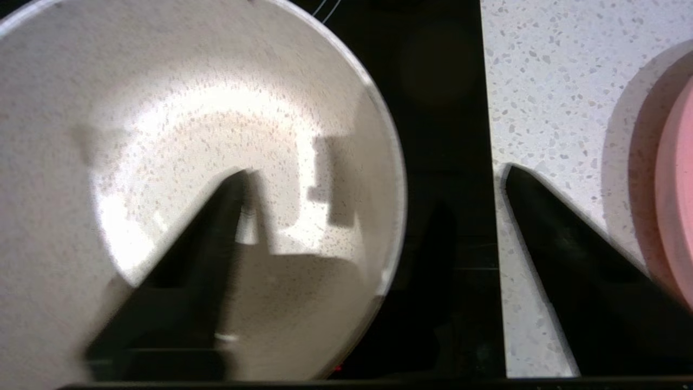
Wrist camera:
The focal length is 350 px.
Input: For this image, is the surface at column 612, row 179 less than 0.077 meters away from the camera?
Output: no
Input: What distance is there between the surface at column 640, row 96 and the surface at column 507, row 31, in meters? Just the number.
Output: 0.078
Input: At what distance from the camera does the surface at column 507, row 31 appear, in meters? Just the number.
Output: 0.183
Input: Report the point-to-point distance between the surface at column 347, row 18 and the surface at column 660, row 153. Give it in meters. Just the number.
Output: 0.158
